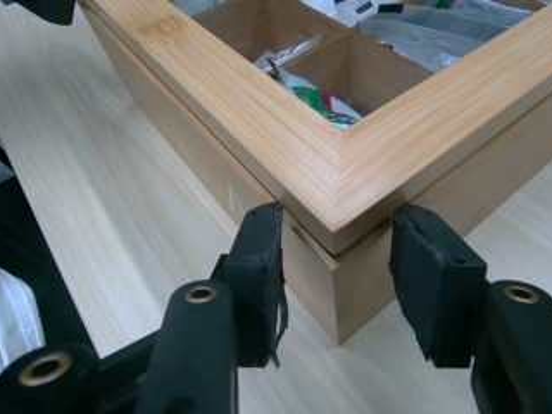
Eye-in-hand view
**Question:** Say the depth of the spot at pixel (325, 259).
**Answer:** ~85 mm

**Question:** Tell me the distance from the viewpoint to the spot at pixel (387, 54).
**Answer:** ~149 mm

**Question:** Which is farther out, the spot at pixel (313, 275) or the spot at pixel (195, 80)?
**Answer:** The spot at pixel (195, 80)

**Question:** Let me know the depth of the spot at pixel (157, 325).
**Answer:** ~177 mm

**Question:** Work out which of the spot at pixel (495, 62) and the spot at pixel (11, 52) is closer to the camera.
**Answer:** The spot at pixel (495, 62)

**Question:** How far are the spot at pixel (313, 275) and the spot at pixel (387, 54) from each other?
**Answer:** ~100 mm

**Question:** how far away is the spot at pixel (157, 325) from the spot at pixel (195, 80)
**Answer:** ~112 mm

